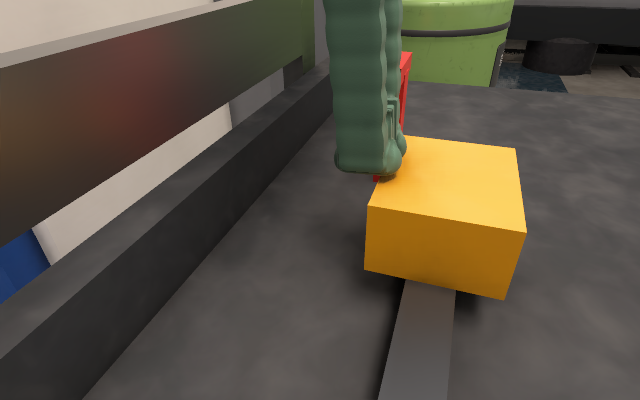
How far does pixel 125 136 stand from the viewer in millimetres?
267

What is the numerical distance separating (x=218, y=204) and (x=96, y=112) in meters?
0.110

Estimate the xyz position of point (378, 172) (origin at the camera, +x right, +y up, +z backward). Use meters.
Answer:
(0.035, 0.017, -0.241)

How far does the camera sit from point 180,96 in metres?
0.313

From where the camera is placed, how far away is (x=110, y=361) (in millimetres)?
233

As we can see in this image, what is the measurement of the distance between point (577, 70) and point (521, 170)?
14.293 ft

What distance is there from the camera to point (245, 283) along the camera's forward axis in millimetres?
289

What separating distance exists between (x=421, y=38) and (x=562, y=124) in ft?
0.987

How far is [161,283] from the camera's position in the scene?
10.47 inches

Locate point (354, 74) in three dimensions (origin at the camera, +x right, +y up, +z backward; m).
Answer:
(0.018, 0.066, -0.209)

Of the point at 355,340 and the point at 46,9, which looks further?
the point at 46,9

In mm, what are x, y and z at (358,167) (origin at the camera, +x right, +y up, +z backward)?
(24, 20, -243)

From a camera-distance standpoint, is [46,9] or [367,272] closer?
[367,272]

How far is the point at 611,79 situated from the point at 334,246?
15.114ft

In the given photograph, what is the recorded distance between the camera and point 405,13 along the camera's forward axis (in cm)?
69.8

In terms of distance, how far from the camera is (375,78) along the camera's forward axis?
207 mm

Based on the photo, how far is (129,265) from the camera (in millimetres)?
235

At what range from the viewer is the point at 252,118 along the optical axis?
1.305 ft

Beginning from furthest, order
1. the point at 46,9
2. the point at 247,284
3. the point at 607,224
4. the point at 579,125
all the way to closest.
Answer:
the point at 46,9
the point at 579,125
the point at 607,224
the point at 247,284

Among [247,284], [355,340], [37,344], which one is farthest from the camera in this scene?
[247,284]

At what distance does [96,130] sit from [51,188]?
0.044m

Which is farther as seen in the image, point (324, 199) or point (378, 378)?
point (324, 199)

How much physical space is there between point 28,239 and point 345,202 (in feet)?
2.527
